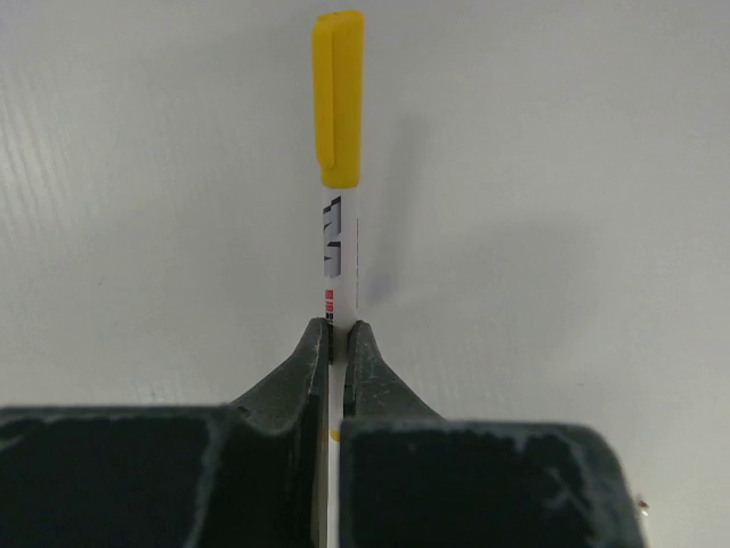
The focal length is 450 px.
Which sits further from the lens, the spot at (432, 176) or the yellow pen cap at (339, 97)?
The spot at (432, 176)
What's the distance between the spot at (91, 351) and the yellow pen cap at (339, 97)? A rough figure will do. Don't use digits.
One hundred thirty-four millimetres
The spot at (691, 140) further away than the spot at (91, 351)? Write 1 for yes and 0 for no.
1
In terms of distance to the camera, which is greater: the spot at (546, 401) or the spot at (242, 136)?
The spot at (546, 401)
Has the spot at (375, 290) got more than 400 millimetres of space between it and the camera? Write 1 for yes and 0 for no.
0
